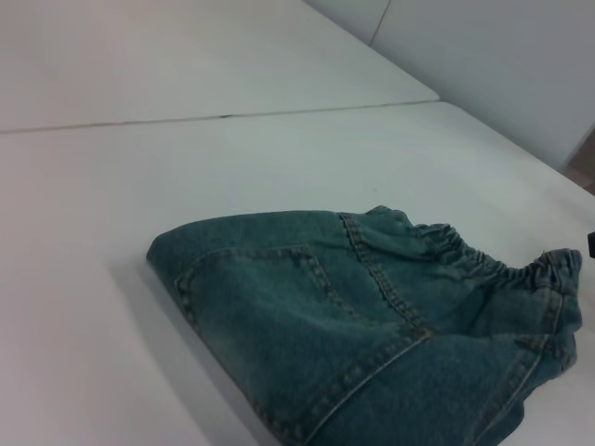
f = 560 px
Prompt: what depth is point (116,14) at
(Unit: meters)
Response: Looks like 0.670m.

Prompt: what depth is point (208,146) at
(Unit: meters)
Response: Looks like 0.506m.

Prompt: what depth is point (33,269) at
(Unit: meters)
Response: Looks like 0.321m.

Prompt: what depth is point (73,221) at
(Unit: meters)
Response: Looks like 0.365m.

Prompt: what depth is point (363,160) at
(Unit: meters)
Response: Looks like 0.604m.

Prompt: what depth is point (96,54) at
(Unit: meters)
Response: Looks like 0.567m.

